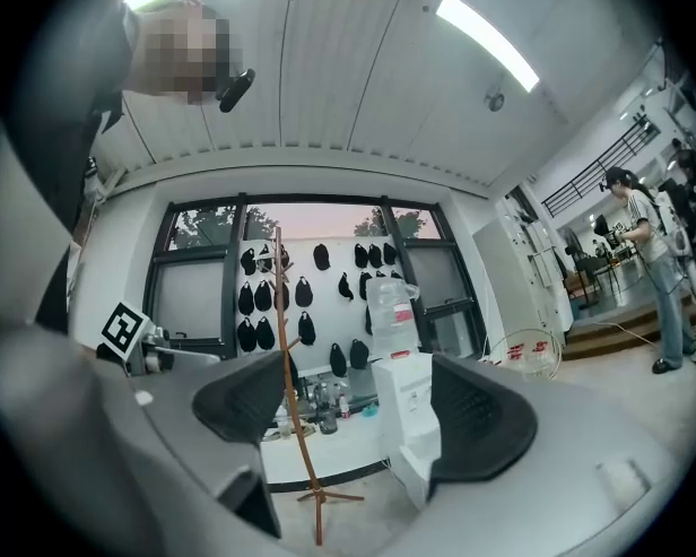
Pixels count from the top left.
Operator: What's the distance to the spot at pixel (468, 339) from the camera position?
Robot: 1.83 m
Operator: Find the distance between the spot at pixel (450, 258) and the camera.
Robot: 2.01 m
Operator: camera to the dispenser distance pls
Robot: 0.74 m
